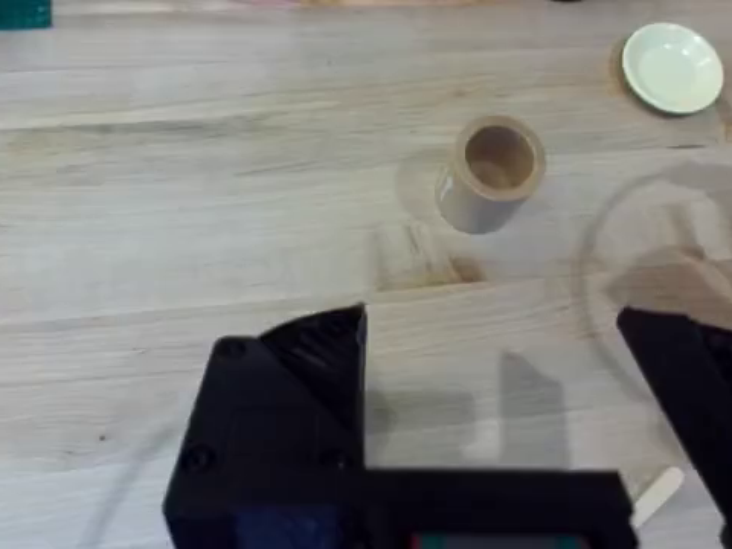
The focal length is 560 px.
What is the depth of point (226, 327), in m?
0.36
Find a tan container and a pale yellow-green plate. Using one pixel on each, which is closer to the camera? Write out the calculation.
Tan container: pixel (497, 168), depth: about 37.4 cm
Pale yellow-green plate: pixel (674, 67), depth: about 43.3 cm
Comparison: 37.4 < 43.3
Answer: tan container
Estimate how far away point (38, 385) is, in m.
0.34
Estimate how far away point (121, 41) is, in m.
0.41
